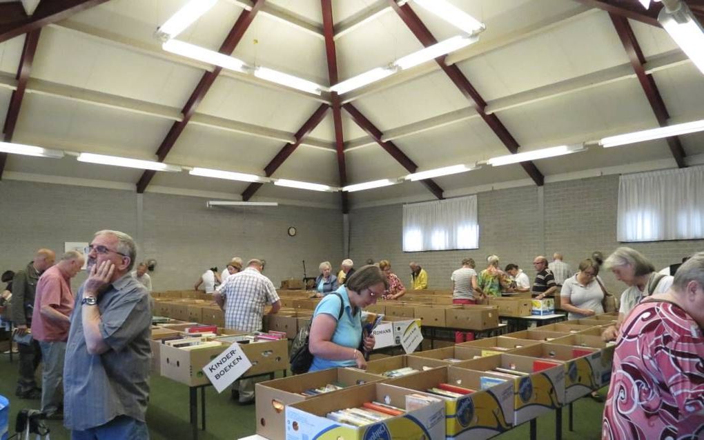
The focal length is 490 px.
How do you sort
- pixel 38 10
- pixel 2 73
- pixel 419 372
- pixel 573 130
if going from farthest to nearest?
pixel 573 130
pixel 2 73
pixel 38 10
pixel 419 372

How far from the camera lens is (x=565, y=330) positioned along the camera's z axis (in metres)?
3.88

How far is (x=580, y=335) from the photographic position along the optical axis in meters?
3.42

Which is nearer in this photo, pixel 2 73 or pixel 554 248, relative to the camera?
pixel 2 73

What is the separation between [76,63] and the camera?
8.08 metres

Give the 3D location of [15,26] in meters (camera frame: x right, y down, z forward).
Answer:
(-4.32, -2.48, 6.26)

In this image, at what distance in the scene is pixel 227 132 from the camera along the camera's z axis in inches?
431

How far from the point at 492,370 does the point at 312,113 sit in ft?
30.3

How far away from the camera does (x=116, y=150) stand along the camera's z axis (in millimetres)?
10297

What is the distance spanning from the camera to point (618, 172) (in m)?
10.1

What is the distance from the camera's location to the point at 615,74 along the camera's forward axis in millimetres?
7961

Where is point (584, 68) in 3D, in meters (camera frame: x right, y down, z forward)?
(3.90, -2.54, 8.17)

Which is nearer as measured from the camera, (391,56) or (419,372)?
(419,372)

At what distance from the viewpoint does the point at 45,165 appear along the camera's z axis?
1018 cm

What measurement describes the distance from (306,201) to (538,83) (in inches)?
313

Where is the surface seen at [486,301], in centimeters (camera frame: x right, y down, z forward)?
(190, 115, 692)

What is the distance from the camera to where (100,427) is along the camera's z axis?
1825 millimetres

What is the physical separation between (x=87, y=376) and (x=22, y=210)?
10.1 metres

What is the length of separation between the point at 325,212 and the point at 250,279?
10.7 metres

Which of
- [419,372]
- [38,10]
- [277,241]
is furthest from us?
[277,241]

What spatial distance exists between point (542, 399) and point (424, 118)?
8887 millimetres

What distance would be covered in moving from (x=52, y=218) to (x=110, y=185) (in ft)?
4.60

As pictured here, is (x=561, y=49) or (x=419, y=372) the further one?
(x=561, y=49)
